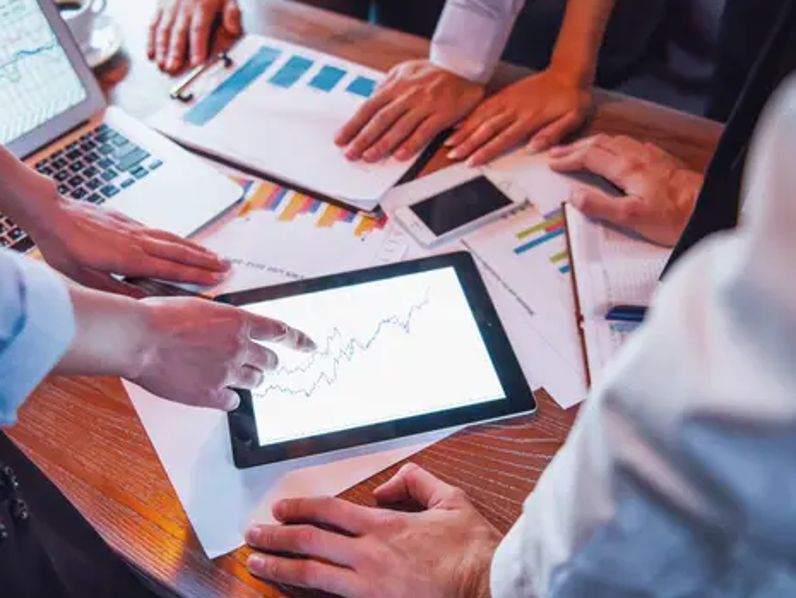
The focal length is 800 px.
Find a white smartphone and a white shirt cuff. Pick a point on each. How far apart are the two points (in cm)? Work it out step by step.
White smartphone: at (454, 211), depth ≈ 78.7 cm
White shirt cuff: at (468, 43), depth ≈ 89.4 cm
Gap across the image ≈ 20.3 cm
Depth gap = 89.4 - 78.7 = 10.7 cm
Straight-line distance = sqrt(gap across the image^2 + depth gap^2) = sqrt(20.3^2 + 10.7^2) = 22.9 cm
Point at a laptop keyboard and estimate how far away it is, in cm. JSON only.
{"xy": [72, 179], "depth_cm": 84.3}
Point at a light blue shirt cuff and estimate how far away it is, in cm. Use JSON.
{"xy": [21, 350], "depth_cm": 48.5}
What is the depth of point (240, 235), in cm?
79.7
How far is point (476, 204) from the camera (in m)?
0.79
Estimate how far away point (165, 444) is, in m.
0.67
